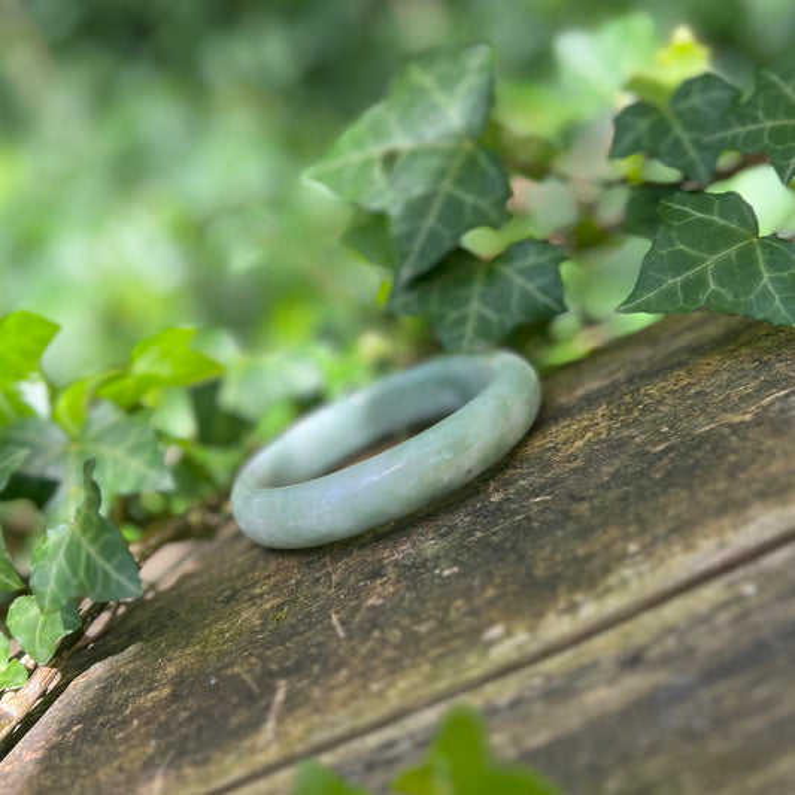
Input: checking depth order, point (628, 126) or point (348, 566) nearer the camera?
A. point (348, 566)
B. point (628, 126)
Output: A
Input: Give me the depth of the jadeite bracelet near (396, 472).
A. 0.565 meters
B. 1.176 meters
C. 0.271 meters
Output: C
Input: Point (516, 540) — depth?
A. 0.253 meters
B. 0.154 meters
C. 0.094 meters
Output: A
Input: For this image, determine the depth of point (398, 534).
A. 0.189 meters
B. 0.130 meters
C. 0.089 meters
D. 0.274 meters
Output: D
